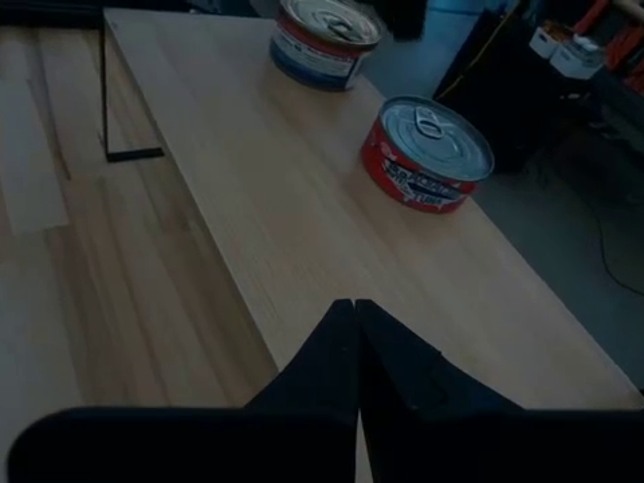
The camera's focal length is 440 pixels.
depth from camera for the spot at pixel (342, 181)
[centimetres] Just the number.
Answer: 28.6
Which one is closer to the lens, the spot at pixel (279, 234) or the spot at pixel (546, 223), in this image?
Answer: spot at pixel (279, 234)
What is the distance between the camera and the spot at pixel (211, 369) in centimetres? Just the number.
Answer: 32.7
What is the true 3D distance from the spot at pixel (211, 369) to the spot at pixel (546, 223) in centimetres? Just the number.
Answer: 222.3
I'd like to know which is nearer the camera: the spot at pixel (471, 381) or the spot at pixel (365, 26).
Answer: spot at pixel (471, 381)
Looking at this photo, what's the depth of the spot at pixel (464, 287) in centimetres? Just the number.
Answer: 26.3
